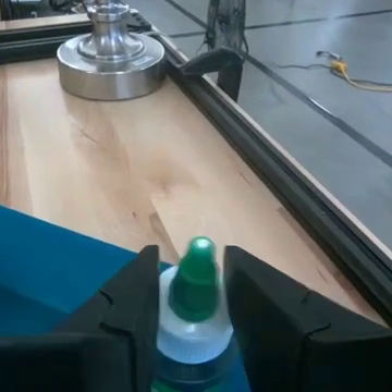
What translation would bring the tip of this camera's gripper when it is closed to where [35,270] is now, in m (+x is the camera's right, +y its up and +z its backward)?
(-0.091, -0.024, -0.085)

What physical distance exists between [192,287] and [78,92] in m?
0.351

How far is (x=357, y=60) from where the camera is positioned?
2729mm

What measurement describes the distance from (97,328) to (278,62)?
2816mm

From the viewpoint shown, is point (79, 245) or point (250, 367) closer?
point (250, 367)

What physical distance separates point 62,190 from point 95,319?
23.3 cm

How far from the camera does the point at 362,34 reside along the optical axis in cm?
314.9

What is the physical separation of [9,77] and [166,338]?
0.430 metres

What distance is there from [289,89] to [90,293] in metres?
2.364

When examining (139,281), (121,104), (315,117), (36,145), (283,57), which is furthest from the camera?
(283,57)

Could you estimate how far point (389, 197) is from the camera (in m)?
1.639

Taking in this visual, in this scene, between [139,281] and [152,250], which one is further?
[152,250]

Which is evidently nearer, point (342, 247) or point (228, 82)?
point (342, 247)

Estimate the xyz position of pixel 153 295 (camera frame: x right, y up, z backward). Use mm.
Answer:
(-10, -23, -82)

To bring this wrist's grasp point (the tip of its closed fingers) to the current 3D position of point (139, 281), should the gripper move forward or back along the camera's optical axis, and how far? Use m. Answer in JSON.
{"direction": "back", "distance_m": 0.030}

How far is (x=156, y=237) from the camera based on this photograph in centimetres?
24.9

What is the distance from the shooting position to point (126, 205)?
270mm

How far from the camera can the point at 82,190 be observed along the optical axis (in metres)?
0.277

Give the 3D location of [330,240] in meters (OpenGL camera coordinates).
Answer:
(0.089, -0.030, -0.248)

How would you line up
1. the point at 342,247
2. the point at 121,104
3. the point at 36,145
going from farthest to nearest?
the point at 121,104
the point at 36,145
the point at 342,247

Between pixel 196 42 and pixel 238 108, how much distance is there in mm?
2650

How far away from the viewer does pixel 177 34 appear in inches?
113.19

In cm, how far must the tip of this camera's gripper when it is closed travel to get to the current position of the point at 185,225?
15.1

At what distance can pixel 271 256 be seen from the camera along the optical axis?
0.807 ft

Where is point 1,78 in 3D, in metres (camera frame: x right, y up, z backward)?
(-0.236, 0.144, -0.407)

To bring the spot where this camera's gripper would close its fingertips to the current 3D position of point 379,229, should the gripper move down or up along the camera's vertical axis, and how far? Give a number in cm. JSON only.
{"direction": "down", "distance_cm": 11.4}

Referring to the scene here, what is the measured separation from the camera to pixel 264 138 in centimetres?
32.3
